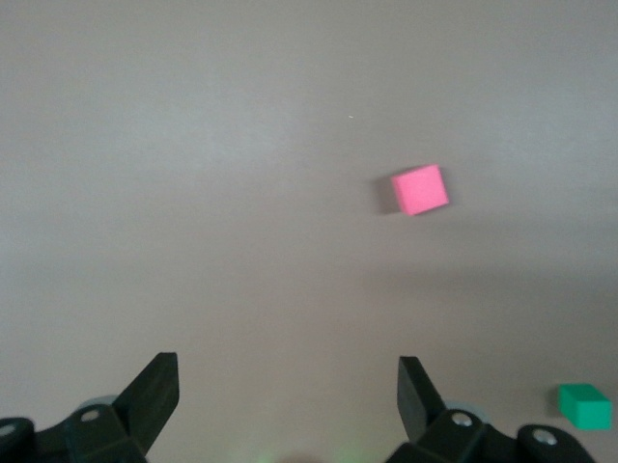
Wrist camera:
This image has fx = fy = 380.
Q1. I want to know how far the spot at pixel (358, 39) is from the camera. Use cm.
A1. roughly 56cm

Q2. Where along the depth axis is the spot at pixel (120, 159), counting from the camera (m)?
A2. roughly 0.62m

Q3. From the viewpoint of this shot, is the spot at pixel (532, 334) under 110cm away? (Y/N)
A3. Y

